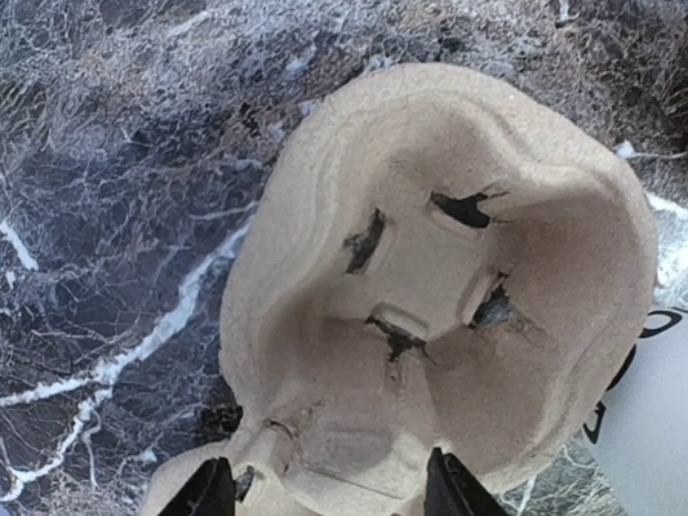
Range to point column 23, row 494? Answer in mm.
Depth: 169mm.
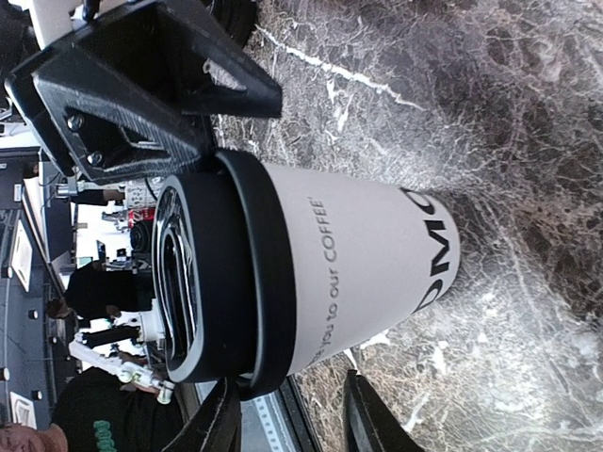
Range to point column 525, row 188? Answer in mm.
Depth: 110mm.
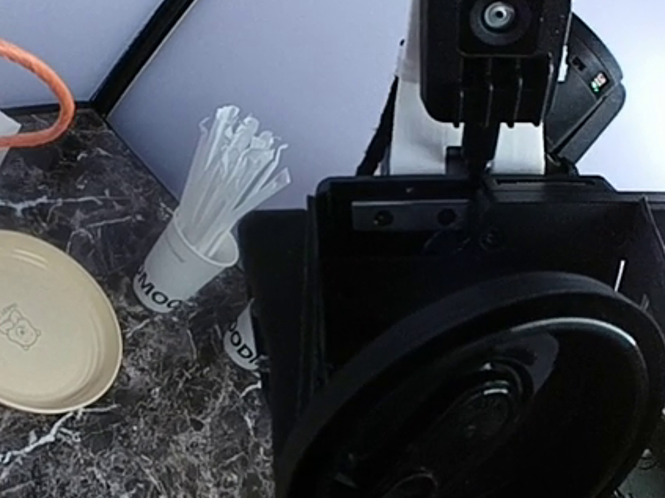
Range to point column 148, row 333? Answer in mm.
Depth: 568mm.
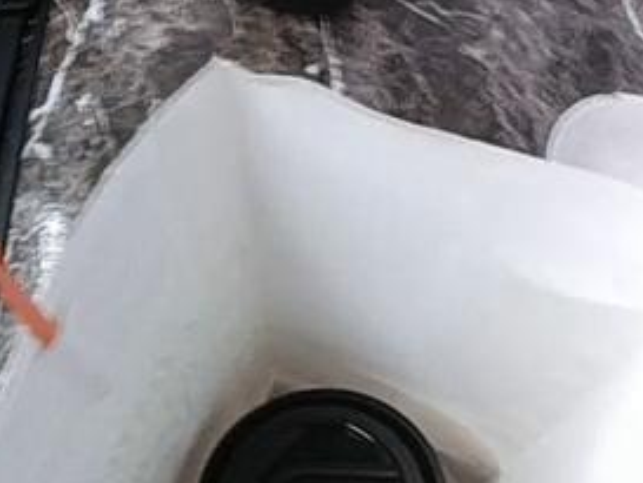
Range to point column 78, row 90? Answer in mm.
Depth: 478mm.
